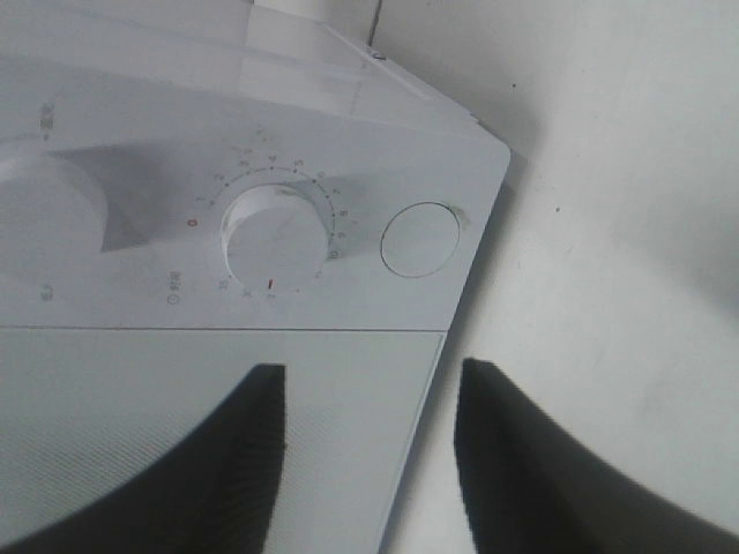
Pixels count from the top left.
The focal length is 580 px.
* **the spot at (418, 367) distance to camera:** 28 centimeters.
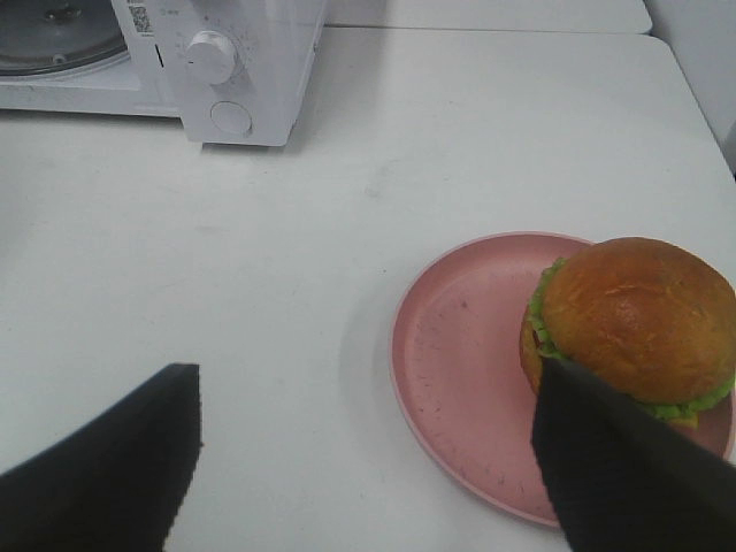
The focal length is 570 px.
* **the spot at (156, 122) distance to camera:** 58 centimeters.
